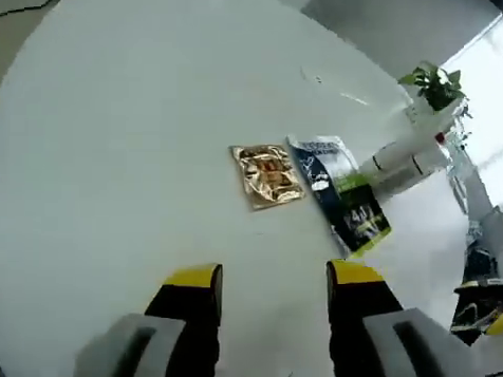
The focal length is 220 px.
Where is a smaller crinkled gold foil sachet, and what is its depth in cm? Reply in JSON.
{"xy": [266, 175], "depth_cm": 20.8}
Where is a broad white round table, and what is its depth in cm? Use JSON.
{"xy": [113, 138], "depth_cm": 14.1}
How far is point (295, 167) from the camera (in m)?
0.24
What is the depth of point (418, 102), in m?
0.90
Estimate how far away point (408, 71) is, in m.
2.03
